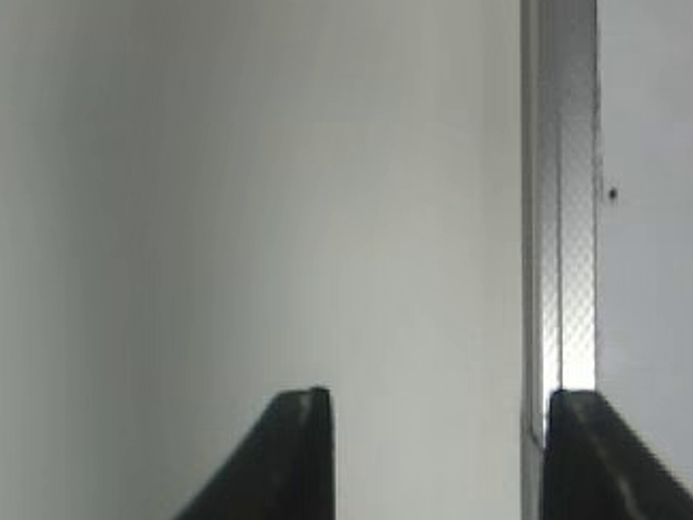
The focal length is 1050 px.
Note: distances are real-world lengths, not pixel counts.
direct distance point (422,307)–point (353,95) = 6 centimetres
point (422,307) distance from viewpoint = 30 centimetres
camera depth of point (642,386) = 30 centimetres
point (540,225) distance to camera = 30 centimetres
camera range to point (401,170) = 30 centimetres
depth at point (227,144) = 30 centimetres
